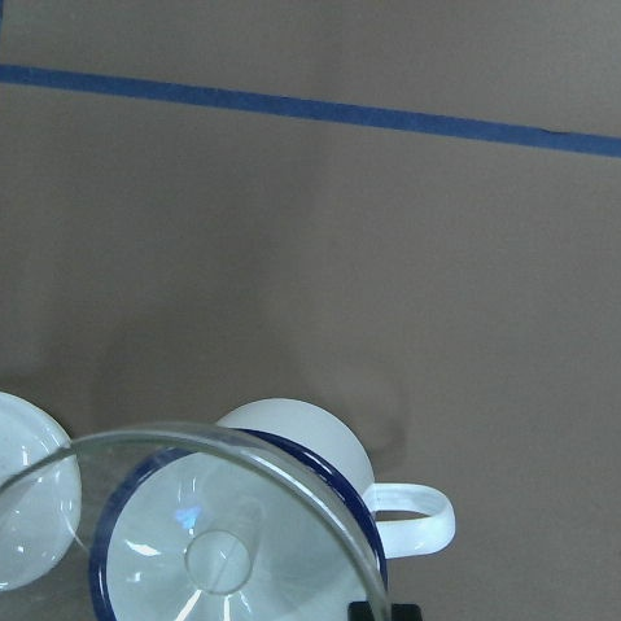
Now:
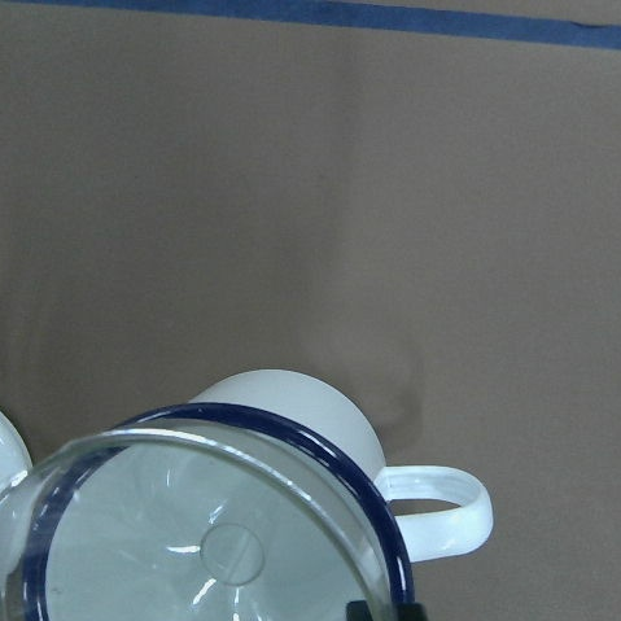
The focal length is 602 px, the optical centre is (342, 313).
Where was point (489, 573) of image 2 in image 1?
[458, 577]
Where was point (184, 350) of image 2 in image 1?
[214, 380]
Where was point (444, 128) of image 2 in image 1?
[433, 209]
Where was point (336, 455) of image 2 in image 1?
[332, 473]
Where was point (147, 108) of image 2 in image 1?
[193, 182]
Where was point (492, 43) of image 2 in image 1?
[475, 143]
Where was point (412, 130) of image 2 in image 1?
[408, 209]
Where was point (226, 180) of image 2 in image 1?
[255, 243]
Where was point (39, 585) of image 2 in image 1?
[101, 563]
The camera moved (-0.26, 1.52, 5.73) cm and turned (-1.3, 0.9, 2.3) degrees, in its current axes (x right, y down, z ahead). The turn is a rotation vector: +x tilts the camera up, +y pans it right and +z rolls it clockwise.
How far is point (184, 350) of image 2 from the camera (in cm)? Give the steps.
Same point in image 1: (214, 380)
Lens distortion: small
Corrected for the turn = (214, 380) rotated by (1.3, -0.9, -2.3) degrees = (207, 372)
Shift in x = 207 - 184 = 23 px
Pixels from centre = 207 - 342 = -135 px
Depth = (focal length * move right - pixels from centre * move ahead) / shift = (602 * (-0.26) - (-135) * 5.73) / 23 = (-156.52 - (-773.55)) / 23 = 617.03 / 23 = 26.8 cm
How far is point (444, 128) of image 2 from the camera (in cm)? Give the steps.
Same point in image 1: (433, 209)
Lens distortion: small
Corrected for the turn = (433, 209) rotated by (1.3, -0.9, -2.3) degrees = (419, 192)
Shift in y = 192 - 128 = 64 px
Pixels from centre = 192 - 313 = -121 px
Depth = (focal length * move down - pixels from centre * move ahead) / shift = (602 * 1.52 - (-121) * 5.73) / 64 = (915.04 - (-693.33)) / 64 = 1608.37 / 64 = 25.1 cm
